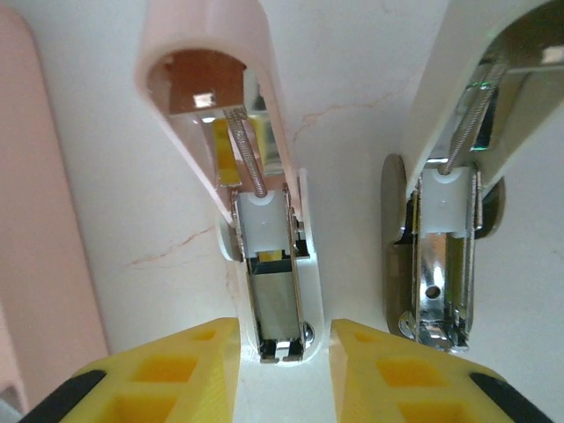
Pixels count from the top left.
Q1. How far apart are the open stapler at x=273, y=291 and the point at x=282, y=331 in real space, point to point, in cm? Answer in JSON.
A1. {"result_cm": 1.4}

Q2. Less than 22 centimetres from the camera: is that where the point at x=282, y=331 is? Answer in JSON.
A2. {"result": true}

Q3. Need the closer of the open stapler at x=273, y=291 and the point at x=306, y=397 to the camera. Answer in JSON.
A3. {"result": "open stapler at x=273, y=291"}

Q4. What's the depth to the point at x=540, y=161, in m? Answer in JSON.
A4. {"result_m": 0.109}

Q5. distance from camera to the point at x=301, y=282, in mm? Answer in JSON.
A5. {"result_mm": 110}

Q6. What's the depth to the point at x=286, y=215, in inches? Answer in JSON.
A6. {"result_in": 3.8}

